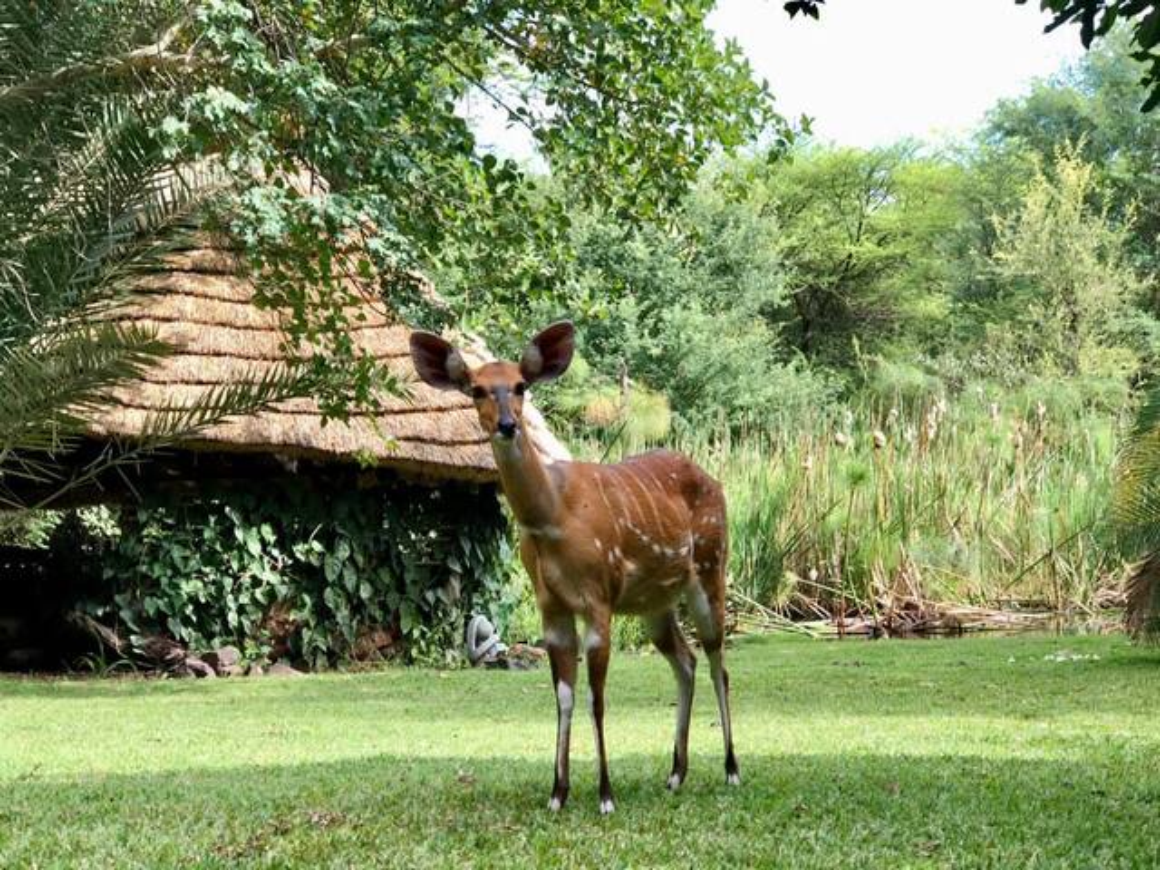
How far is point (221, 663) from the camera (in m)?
12.461
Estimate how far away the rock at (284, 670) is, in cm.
1273.4
